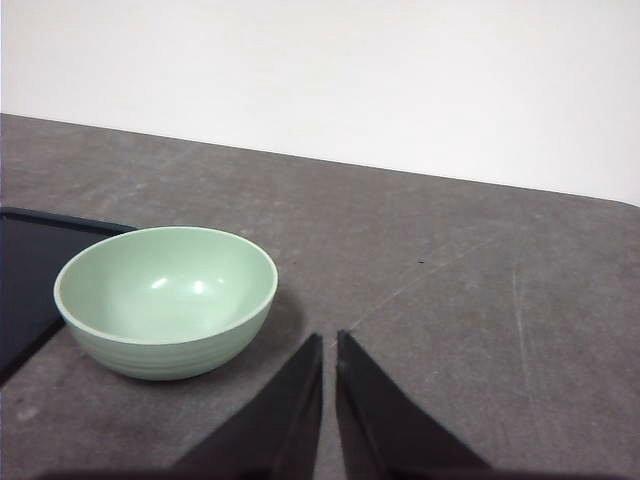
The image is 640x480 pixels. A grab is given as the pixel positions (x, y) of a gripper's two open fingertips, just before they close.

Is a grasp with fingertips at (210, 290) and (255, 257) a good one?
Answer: Yes

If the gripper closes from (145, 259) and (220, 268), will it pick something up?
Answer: No

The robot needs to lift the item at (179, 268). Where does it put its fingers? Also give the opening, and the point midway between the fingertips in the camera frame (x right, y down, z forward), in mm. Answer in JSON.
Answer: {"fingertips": [[17, 345], [121, 331]], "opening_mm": 55, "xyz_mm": [-156, 60, 275]}

